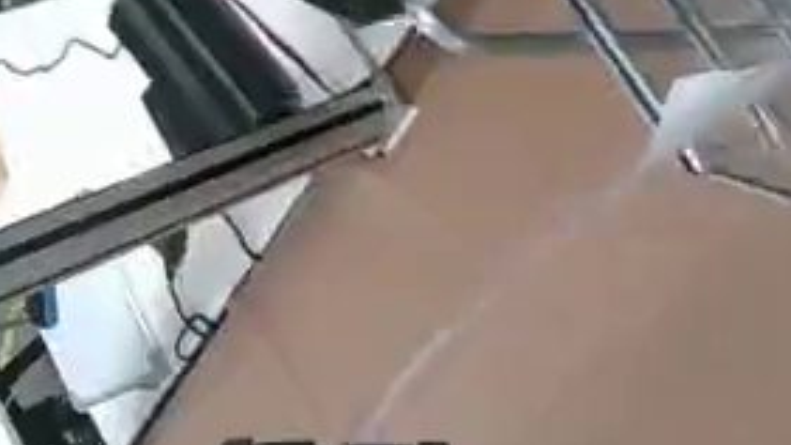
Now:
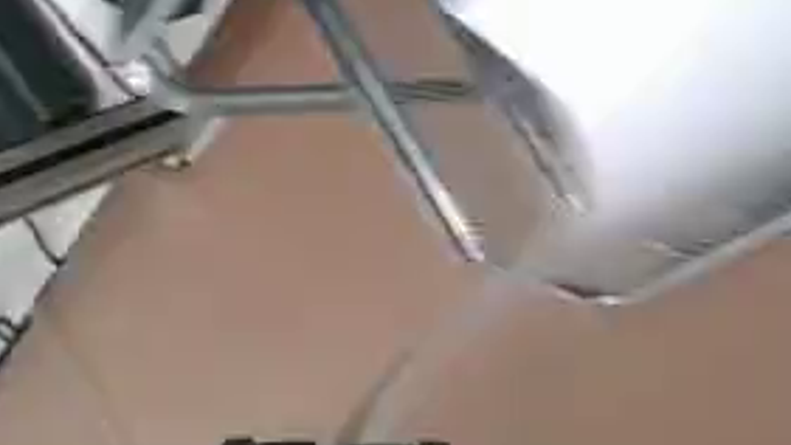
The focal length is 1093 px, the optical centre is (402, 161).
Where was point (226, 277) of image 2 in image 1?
[421, 255]
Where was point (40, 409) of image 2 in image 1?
[234, 398]
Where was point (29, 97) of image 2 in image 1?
[240, 97]
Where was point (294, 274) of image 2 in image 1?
[486, 247]
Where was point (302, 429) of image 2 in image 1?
[493, 393]
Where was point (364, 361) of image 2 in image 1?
[554, 323]
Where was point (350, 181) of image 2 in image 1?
[541, 156]
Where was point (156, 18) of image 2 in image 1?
out of view
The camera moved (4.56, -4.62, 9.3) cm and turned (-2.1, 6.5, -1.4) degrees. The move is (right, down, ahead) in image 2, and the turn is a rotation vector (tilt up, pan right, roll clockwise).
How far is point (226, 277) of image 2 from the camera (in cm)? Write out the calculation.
Match in image 1: (421, 255)
Lens distortion: small
With the camera's turn undone = (421, 255) rotated by (2.1, -6.5, 1.4) degrees = (295, 214)
Shift in x = 295 - 226 = 69 px
Pixels from centre = 295 - 402 = -107 px
Depth = (focal length · move right - pixels from centre · move ahead) / shift = (1093 · 4.56 - (-107) · 9.3) / 69 = (4984.08 - (-995.1)) / 69 = 5979.18 / 69 = 86.7 cm
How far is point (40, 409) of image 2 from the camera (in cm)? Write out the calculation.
Match in image 1: (234, 398)
Lens distortion: small
With the camera's turn undone = (234, 398) rotated by (2.1, -6.5, 1.4) degrees = (101, 356)
Shift in x = 101 - 40 = 61 px
Pixels from centre = 101 - 402 = -301 px
Depth = (focal length · move right - pixels from centre · move ahead) / shift = (1093 · 4.56 - (-301) · 9.3) / 61 = (4984.08 - (-2799.3)) / 61 = 7783.38 / 61 = 127.6 cm
